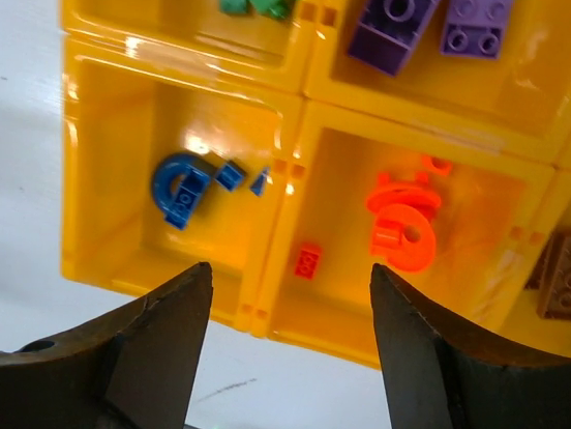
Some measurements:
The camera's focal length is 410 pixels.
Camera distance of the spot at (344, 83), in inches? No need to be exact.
7in
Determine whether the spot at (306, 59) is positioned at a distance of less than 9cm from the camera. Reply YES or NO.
NO
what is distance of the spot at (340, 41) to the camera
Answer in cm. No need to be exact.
19cm
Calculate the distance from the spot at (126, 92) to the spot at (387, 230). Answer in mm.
183mm
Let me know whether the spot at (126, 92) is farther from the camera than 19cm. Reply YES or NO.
YES
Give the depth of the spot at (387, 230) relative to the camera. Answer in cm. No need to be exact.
27cm
